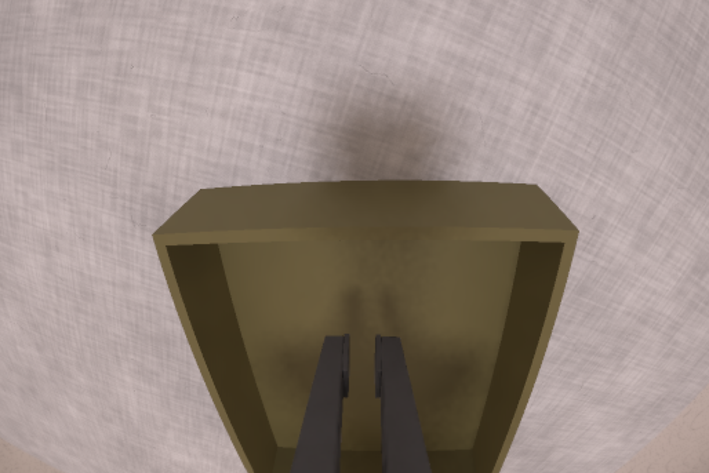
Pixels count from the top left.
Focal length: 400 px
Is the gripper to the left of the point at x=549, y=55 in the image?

yes

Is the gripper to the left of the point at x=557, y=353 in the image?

yes

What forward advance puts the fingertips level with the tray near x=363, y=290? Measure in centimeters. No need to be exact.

5 centimeters

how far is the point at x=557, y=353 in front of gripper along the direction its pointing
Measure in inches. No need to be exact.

2 inches

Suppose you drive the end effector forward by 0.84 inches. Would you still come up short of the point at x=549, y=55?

yes

